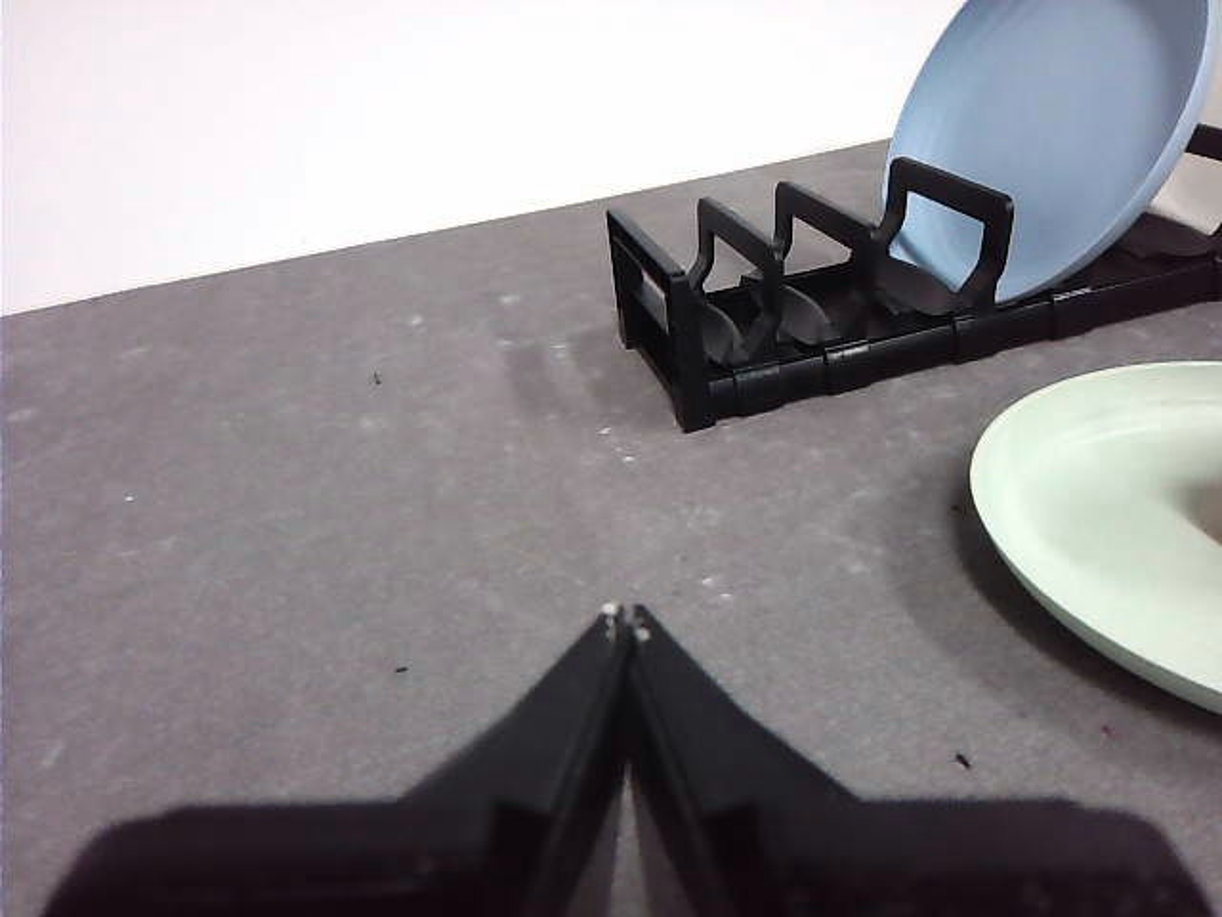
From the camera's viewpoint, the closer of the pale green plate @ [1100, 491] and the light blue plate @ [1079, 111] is the pale green plate.
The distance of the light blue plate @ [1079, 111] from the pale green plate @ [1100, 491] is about 0.218 m.
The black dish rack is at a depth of 0.435 m.
